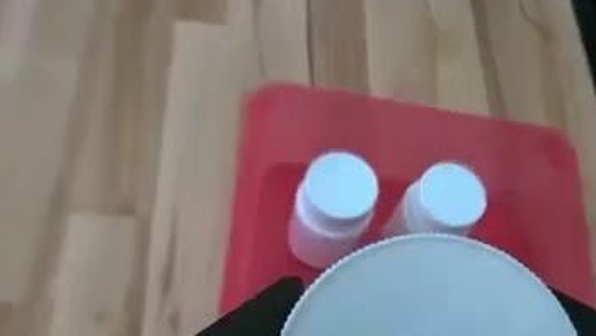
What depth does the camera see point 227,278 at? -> 31.7 cm
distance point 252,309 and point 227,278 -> 23.2 cm
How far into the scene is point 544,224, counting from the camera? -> 31.1 cm
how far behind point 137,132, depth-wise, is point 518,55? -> 7.4 cm
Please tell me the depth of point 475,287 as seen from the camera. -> 7.9 cm
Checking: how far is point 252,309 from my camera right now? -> 9.0 cm
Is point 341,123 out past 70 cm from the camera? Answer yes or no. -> no
